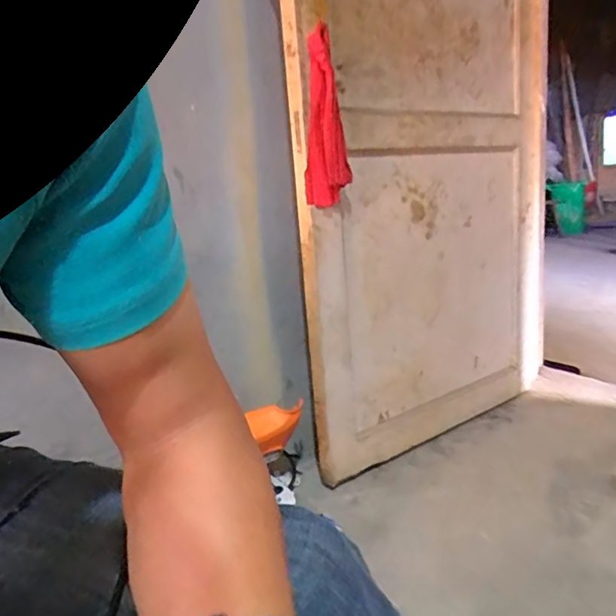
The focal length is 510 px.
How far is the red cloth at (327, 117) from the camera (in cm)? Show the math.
Edges: (323, 22), (323, 208)
Actual span ≈ 39.1 cm
Span in pixels = 208 - 22 = 186 px
Distance from the camera = focal length · actual span / span in pixels = 510 · 39.1 / 186 = 107.2 cm
